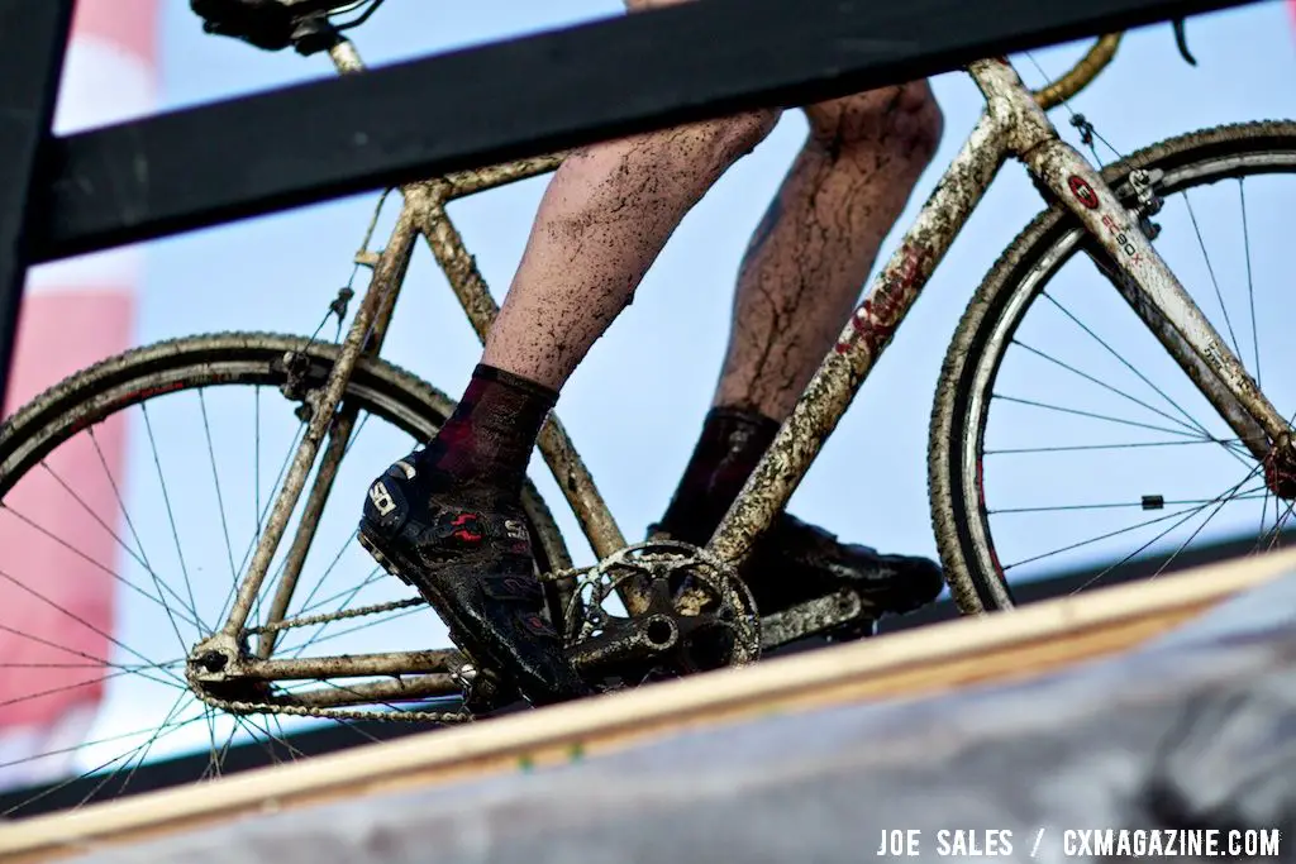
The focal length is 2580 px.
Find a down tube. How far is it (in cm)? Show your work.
Position in the image: (861, 340)
Edges: (724, 558), (1001, 127)
Apparent size = sqrt((1001 - 724)^2 + (558 - 127)^2) = 512 px
True size: about 49.6 cm
Distance = focal length * true size / apparent size = 2580 * 49.6 / 512 = 249.9 cm
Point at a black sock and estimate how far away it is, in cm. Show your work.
Position in the image: (487, 435)
Edges: (439, 490), (532, 381)
Apparent size = sqrt((532 - 439)^2 + (490 - 381)^2) = 143 px
True size: about 13.1 cm
Distance = focal length * true size / apparent size = 2580 * 13.1 / 143 = 236.3 cm
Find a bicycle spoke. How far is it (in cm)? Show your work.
Position in the image: (1116, 504)
Edges: (986, 511), (1266, 493)
Apparent size = sqrt((1266 - 986)^2 + (511 - 493)^2) = 281 px
True size: about 26.3 cm
Distance = focal length * true size / apparent size = 2580 * 26.3 / 281 = 241.5 cm
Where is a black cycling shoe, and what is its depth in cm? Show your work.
Position in the image: (833, 571)
Edges: (649, 529), (942, 586)
Apparent size = sqrt((942 - 649)^2 + (586 - 529)^2) = 298 px
True size: about 29.9 cm
Distance = focal length * true size / apparent size = 2580 * 29.9 / 298 = 258.9 cm
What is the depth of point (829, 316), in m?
2.66
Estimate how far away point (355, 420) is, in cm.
266.5
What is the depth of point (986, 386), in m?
2.48
